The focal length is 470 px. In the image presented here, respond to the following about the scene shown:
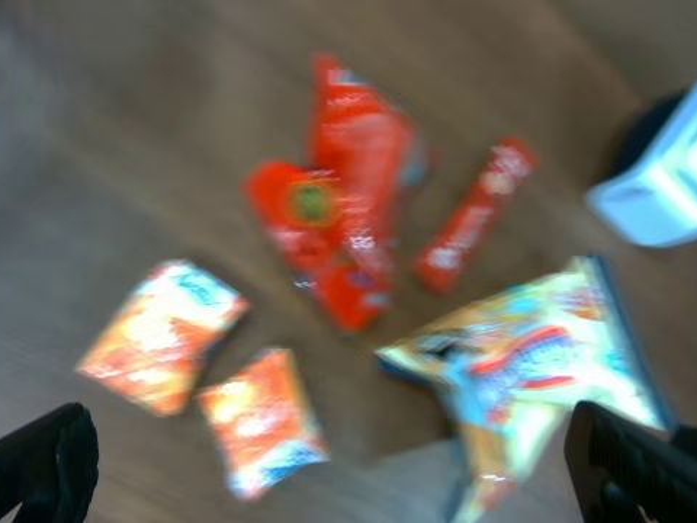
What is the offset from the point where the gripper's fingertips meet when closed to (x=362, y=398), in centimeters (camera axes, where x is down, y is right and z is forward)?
(5.9, 1.3, 22.4)

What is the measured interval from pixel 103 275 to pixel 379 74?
9.48 inches

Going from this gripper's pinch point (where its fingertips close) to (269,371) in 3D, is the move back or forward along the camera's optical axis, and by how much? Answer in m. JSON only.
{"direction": "forward", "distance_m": 0.166}

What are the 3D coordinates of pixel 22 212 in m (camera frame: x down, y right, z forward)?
(-0.027, -0.178, 0.248)

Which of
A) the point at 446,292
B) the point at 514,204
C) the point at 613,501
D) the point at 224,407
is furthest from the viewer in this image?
the point at 514,204

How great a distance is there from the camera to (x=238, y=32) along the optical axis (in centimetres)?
31.4

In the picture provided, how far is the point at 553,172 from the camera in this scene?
423 mm

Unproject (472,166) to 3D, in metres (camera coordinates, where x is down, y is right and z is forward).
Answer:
(-0.077, 0.100, 0.385)

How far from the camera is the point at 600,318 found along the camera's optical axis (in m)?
0.348

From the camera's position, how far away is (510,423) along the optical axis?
316 millimetres

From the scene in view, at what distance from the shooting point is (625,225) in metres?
0.441

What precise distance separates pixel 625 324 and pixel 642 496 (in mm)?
324

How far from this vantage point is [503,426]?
0.309m

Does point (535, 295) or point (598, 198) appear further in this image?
point (598, 198)

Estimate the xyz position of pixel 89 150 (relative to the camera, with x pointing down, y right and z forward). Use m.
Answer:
(-0.064, -0.150, 0.266)

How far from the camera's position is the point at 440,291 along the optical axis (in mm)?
347

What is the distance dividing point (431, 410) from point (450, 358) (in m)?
0.066

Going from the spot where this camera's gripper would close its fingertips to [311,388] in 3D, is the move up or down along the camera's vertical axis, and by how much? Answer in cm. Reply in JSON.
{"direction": "down", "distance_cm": 4.9}

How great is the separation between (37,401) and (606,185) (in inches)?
17.97

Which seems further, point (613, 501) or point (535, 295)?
point (535, 295)

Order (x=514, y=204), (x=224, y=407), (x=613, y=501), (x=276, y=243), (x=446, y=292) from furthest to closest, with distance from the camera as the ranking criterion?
1. (x=514, y=204)
2. (x=446, y=292)
3. (x=276, y=243)
4. (x=224, y=407)
5. (x=613, y=501)

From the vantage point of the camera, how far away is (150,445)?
26.1cm

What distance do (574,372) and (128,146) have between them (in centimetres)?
32.7

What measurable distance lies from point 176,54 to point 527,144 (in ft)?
0.959

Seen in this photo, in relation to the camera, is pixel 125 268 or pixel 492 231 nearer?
pixel 125 268

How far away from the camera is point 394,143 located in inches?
10.86

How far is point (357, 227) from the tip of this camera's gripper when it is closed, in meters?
0.180
